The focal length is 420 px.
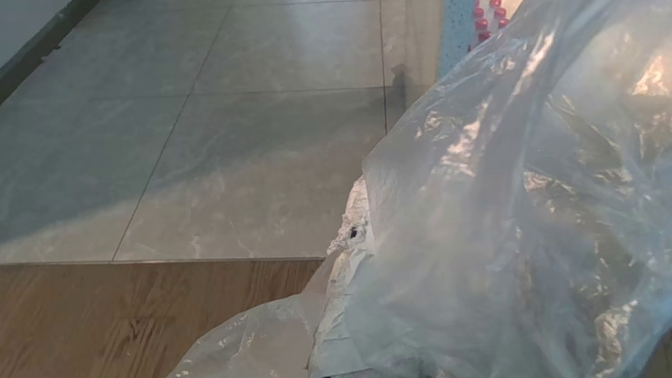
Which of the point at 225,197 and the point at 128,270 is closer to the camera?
the point at 128,270

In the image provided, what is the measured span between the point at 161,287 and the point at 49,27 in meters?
1.299

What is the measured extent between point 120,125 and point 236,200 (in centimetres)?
50.8

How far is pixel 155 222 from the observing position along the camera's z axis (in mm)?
1010

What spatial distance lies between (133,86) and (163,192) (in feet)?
1.787

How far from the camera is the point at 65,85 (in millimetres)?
1463

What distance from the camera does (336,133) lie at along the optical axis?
117.9cm

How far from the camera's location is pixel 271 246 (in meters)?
0.932

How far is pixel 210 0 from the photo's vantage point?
1.838 metres

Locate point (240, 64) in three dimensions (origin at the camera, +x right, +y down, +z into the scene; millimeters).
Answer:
(-322, -420, 1464)

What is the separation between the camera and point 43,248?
0.989 meters

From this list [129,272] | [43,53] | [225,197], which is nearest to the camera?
[129,272]

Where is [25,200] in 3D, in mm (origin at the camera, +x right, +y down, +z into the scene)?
(-784, 31, 1102)

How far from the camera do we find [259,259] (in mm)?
909

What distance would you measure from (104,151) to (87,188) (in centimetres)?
14.1

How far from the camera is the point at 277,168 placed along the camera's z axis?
1098mm

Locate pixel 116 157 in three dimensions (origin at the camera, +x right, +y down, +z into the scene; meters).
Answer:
(-0.597, -0.084, 1.184)

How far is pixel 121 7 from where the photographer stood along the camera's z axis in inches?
73.05

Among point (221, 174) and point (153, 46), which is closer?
point (221, 174)

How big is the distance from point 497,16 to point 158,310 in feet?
3.634

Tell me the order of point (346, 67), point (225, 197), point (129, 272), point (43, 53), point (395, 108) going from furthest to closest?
point (43, 53) > point (346, 67) > point (395, 108) > point (225, 197) > point (129, 272)

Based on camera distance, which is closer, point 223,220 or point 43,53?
point 223,220

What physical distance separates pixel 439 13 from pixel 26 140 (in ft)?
4.183
